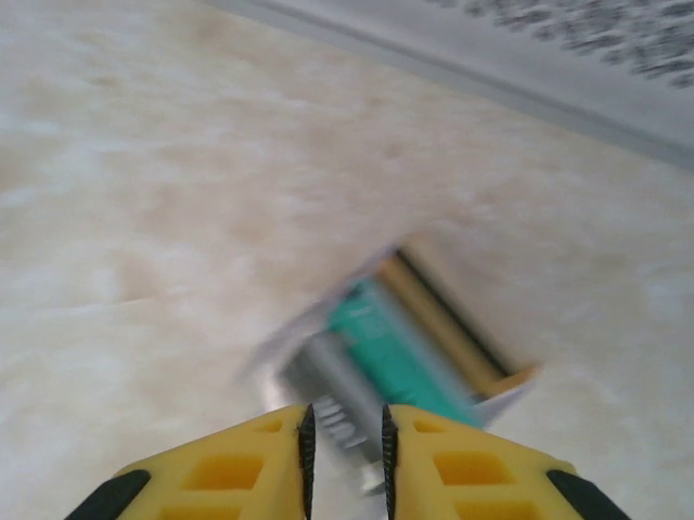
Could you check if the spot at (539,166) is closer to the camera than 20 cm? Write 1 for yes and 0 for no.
0
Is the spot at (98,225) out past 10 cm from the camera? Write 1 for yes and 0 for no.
1
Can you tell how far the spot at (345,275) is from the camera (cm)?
29.2 cm
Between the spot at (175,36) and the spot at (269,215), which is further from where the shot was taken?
The spot at (175,36)
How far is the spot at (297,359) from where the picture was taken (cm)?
22.4 cm
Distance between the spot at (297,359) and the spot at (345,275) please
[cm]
8.3 cm
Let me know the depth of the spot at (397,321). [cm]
21.5 cm
